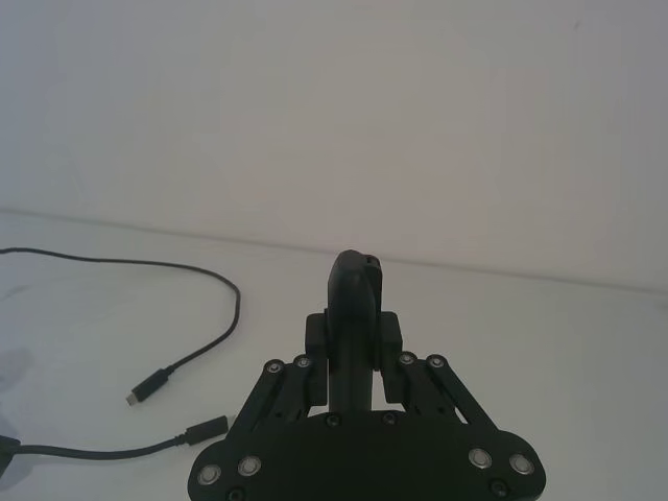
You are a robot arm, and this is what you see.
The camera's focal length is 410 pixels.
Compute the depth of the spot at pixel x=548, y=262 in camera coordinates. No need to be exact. It's about 517 mm away.
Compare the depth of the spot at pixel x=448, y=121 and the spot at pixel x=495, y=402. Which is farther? The spot at pixel x=448, y=121, by depth.
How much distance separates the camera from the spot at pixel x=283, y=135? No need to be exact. The camera is 526 mm from the spot at pixel x=283, y=135.
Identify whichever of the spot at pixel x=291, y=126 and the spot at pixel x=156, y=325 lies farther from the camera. The spot at pixel x=291, y=126 is more distant.
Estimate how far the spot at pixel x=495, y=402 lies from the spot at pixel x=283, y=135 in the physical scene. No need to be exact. Best guess: 389 mm.
